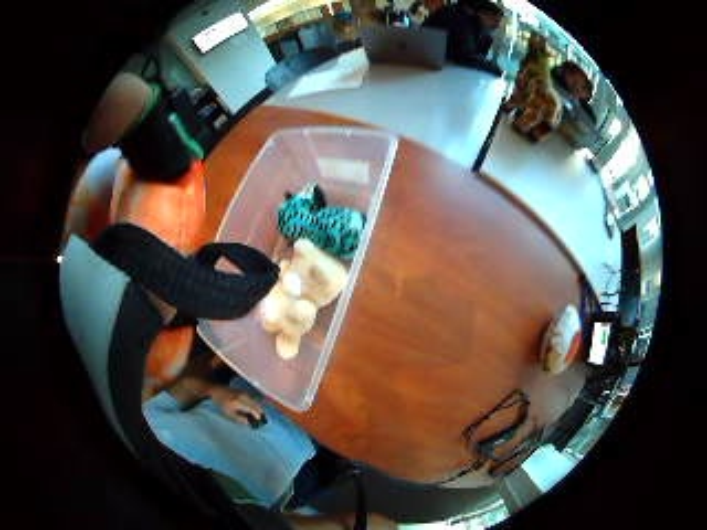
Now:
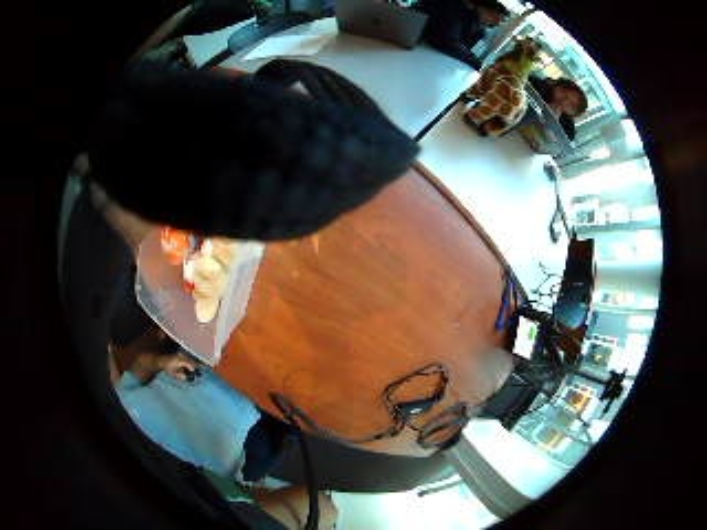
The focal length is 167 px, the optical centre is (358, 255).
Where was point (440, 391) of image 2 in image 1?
[522, 419]
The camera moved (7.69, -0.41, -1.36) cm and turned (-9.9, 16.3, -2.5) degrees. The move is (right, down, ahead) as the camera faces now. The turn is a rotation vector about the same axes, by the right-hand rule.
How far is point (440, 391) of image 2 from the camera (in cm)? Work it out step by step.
Match in image 1: (522, 419)
Lens distortion: too large to triangulate
Depth by eye ≈ 28.8 cm
